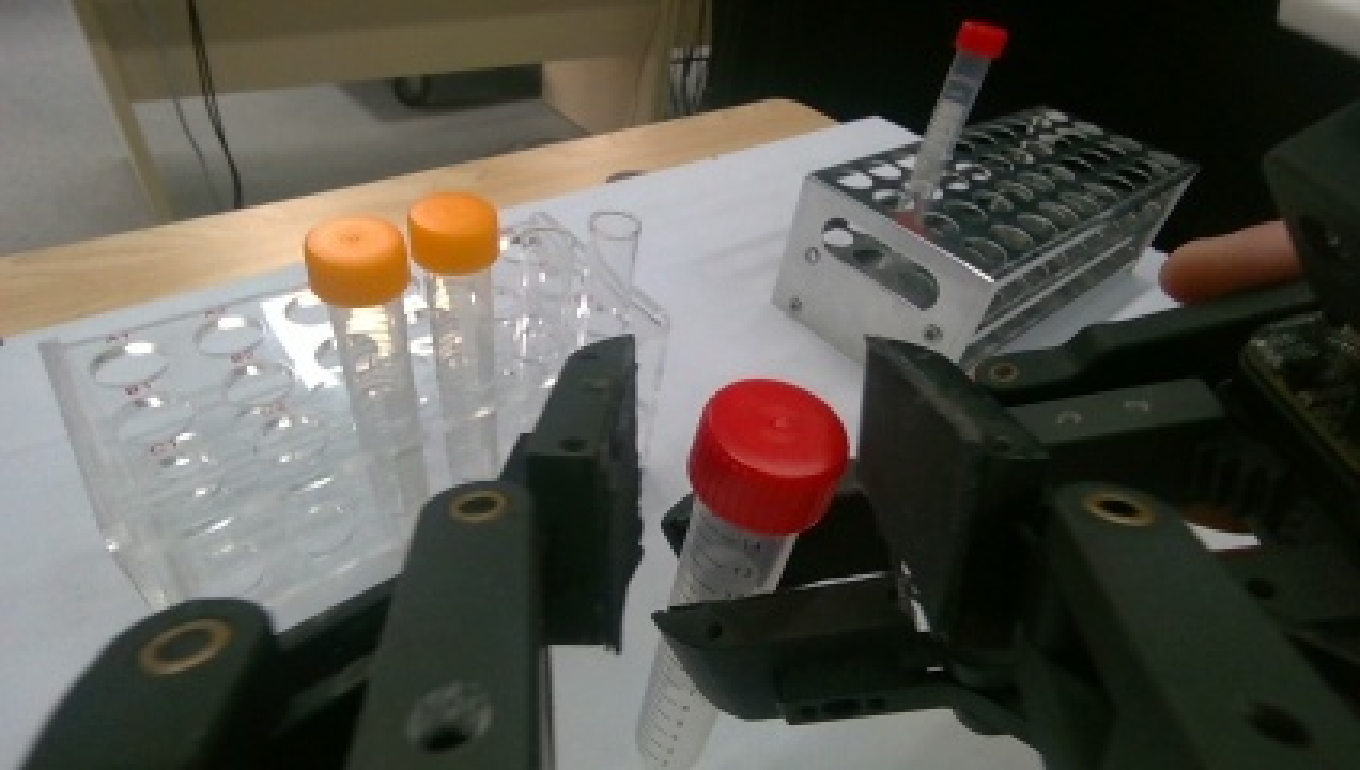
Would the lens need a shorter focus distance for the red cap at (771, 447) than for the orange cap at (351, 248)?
Yes.
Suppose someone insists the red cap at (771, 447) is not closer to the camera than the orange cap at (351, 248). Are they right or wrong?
Wrong.
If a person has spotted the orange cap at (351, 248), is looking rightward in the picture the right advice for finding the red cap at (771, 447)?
Yes.
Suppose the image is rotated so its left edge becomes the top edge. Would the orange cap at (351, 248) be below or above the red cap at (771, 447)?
Above.
